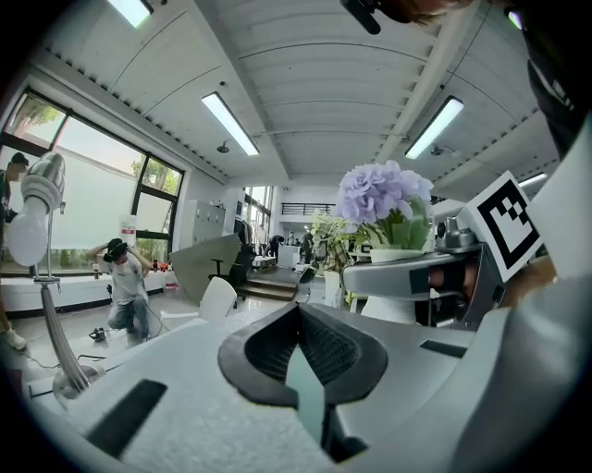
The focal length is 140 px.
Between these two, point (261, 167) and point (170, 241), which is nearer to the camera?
point (170, 241)

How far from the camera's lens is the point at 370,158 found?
2379mm

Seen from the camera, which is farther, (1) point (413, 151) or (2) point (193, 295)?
(2) point (193, 295)

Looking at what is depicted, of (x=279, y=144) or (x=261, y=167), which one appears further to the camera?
(x=261, y=167)

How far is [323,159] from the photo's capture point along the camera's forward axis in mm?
2637

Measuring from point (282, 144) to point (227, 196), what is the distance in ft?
7.76

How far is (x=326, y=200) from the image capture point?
5.29 m

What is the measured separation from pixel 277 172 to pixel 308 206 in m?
2.41

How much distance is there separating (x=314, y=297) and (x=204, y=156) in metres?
3.78

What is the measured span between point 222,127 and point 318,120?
1498 mm

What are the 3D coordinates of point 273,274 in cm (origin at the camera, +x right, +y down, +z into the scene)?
(-62.1, 107.6, 364.9)

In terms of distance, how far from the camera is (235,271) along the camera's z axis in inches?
91.59

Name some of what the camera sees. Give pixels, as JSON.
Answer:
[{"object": "flower", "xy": [385, 194]}]

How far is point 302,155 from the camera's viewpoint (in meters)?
2.56

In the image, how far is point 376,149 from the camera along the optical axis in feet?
6.85

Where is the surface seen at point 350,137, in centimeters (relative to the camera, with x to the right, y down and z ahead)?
(86.9, -159.1, 191.1)

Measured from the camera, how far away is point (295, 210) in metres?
5.34

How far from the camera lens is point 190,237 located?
7.411 feet
